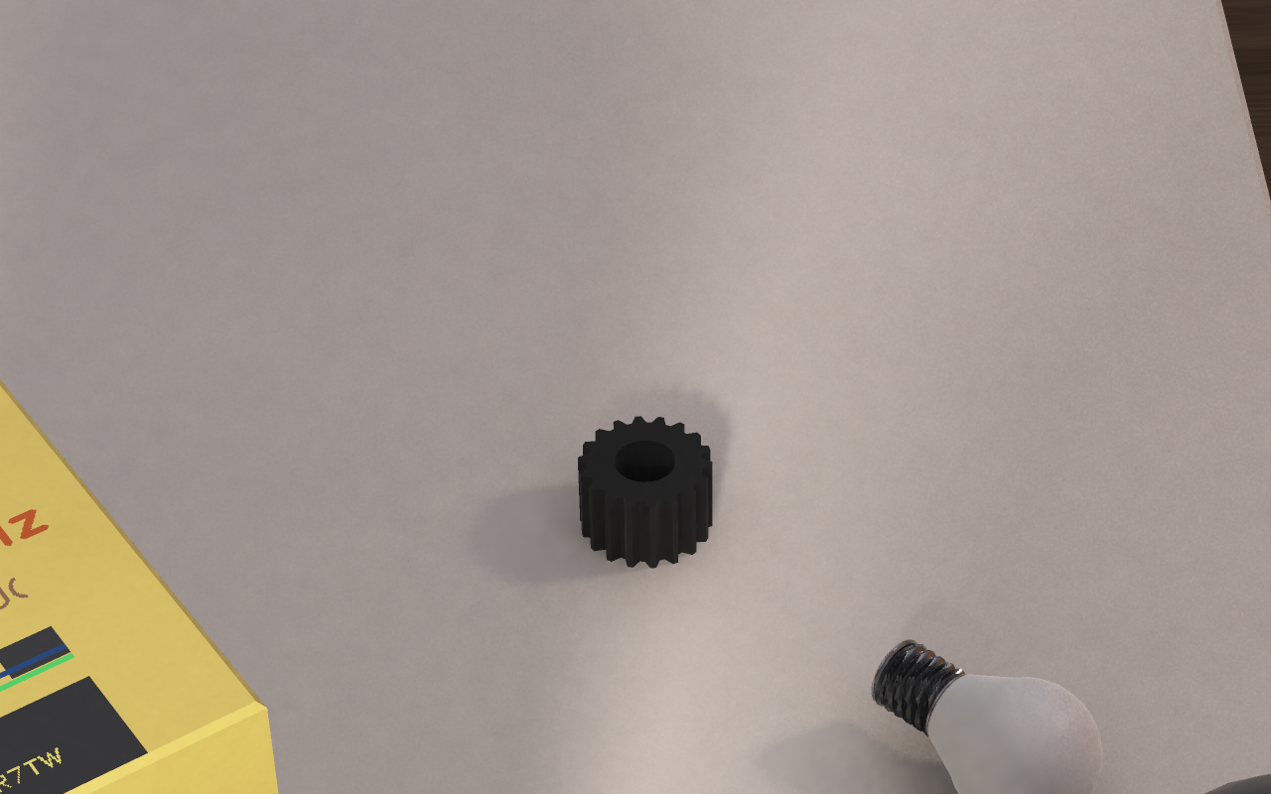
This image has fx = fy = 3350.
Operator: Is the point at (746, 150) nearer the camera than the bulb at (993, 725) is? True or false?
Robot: False.
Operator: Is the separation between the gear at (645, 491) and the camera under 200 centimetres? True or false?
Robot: True.
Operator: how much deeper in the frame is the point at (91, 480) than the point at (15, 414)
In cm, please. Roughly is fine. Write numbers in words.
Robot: Thirty centimetres.
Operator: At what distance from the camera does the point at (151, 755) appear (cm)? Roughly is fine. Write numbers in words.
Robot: Thirty-four centimetres.
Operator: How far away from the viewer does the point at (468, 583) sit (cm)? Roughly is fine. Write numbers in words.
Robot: Sixty-six centimetres.
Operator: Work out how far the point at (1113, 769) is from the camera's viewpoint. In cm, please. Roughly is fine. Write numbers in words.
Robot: Sixty-two centimetres.
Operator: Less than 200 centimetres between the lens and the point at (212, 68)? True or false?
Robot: True.
